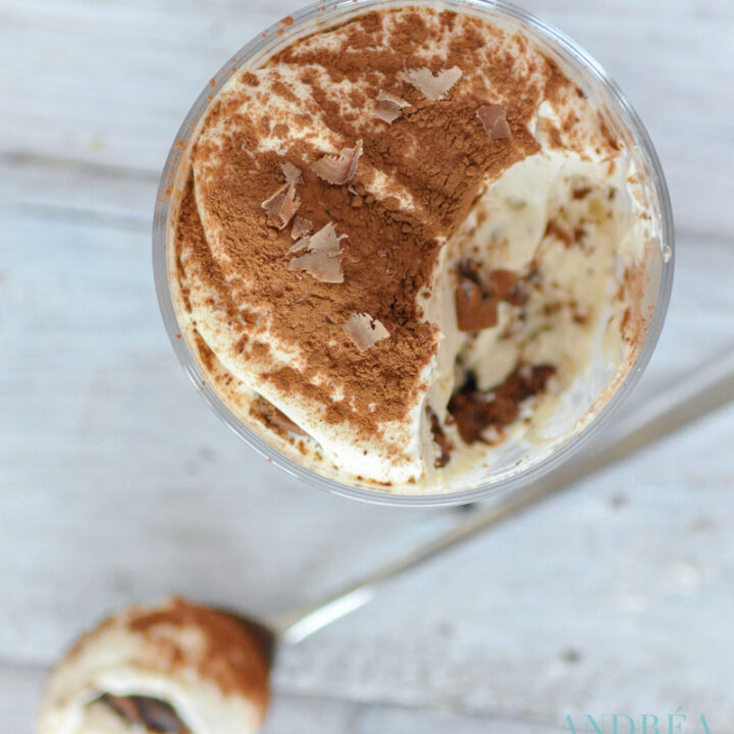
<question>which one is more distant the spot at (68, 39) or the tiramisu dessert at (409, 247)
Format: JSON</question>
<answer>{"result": "spot at (68, 39)"}</answer>
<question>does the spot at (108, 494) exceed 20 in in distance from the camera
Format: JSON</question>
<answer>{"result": false}</answer>
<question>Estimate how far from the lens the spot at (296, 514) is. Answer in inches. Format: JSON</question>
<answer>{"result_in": 8.6}</answer>
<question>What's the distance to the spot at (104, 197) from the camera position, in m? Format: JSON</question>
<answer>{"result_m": 0.209}</answer>
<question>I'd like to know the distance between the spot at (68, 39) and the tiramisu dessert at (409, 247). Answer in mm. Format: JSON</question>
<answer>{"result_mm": 82}</answer>
